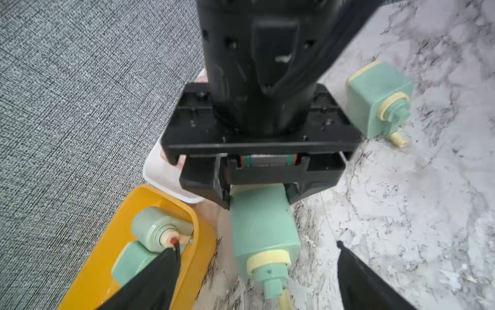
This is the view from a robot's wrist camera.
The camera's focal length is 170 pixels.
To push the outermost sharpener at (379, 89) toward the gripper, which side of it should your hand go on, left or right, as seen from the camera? right
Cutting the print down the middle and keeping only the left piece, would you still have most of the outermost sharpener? no
